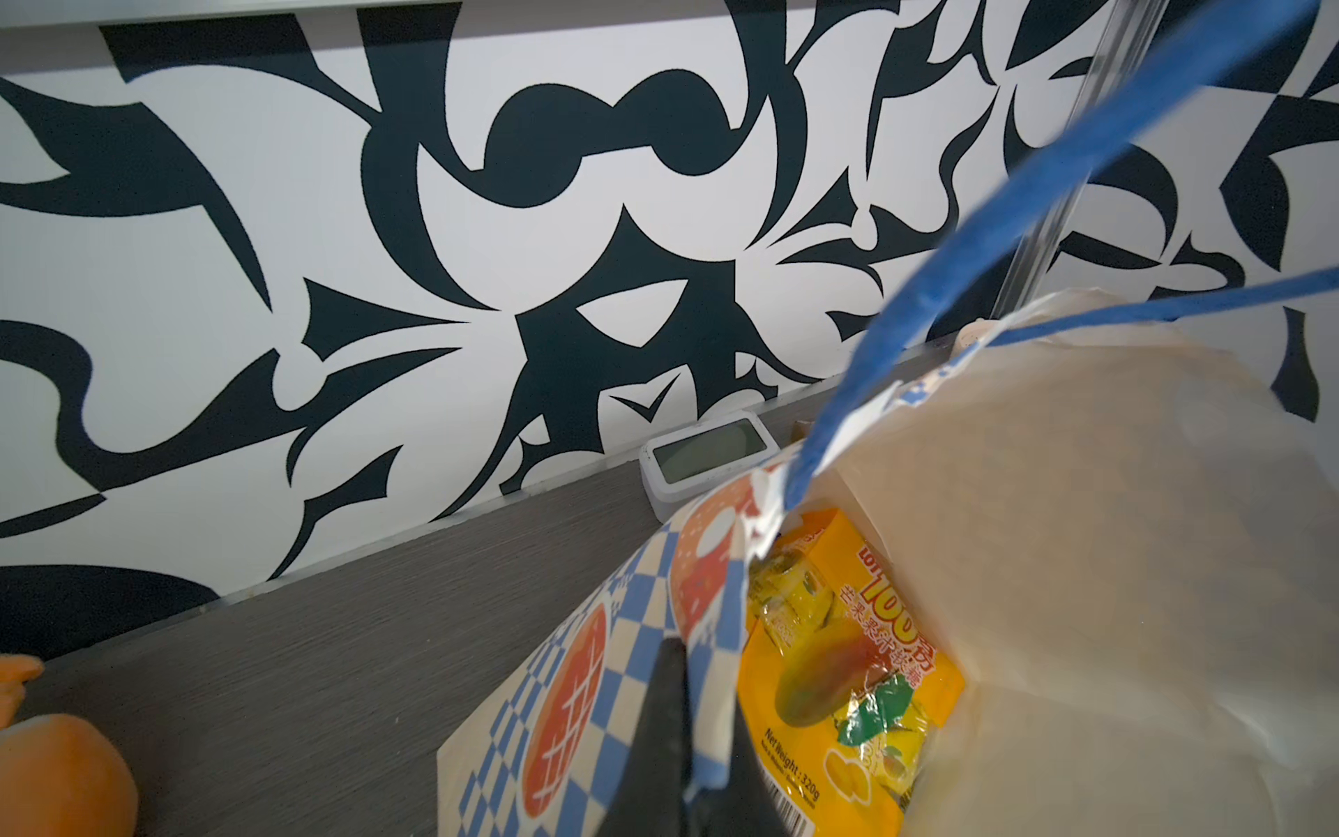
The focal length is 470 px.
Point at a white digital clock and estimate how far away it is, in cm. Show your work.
Position in the image: (694, 457)
Edge pixels: (645, 489), (758, 419)
Apparent span = sqrt((758 - 645)^2 + (489 - 419)^2) = 133 px
True span: about 14.3 cm
Depth = focal length * true span / apparent span = 470 * 14.3 / 133 = 50.5 cm
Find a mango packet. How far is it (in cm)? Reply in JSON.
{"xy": [848, 687], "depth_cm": 24.1}
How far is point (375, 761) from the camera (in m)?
0.33
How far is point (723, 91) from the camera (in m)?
0.41
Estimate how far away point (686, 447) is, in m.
0.48
